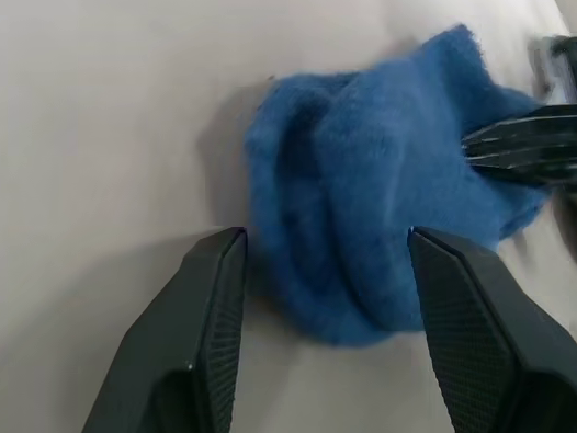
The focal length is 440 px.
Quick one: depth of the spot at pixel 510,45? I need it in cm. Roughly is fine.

30 cm

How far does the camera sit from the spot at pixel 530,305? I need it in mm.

67 mm

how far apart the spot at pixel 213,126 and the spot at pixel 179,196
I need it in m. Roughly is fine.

0.02 m

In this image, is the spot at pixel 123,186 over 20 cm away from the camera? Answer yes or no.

No

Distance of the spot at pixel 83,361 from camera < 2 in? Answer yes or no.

No

